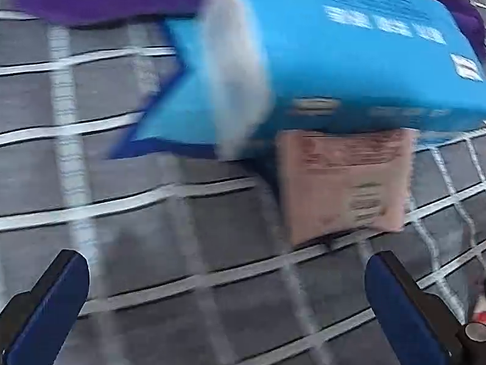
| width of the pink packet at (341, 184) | 4 centimetres. |
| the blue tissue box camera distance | 14 centimetres. |
